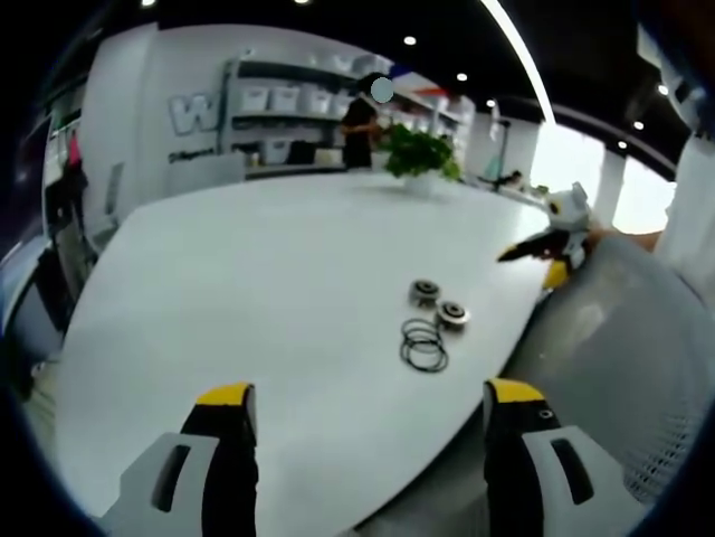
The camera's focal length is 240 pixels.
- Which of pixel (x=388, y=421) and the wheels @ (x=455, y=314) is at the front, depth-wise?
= pixel (x=388, y=421)
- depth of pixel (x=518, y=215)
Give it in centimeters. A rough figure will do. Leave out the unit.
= 105
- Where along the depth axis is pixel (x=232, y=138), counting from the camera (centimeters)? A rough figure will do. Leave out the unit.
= 194
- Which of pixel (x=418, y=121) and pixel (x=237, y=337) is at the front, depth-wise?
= pixel (x=237, y=337)
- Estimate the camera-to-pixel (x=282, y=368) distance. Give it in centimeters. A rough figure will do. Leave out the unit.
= 20
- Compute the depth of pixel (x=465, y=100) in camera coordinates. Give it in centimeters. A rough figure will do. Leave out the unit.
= 330
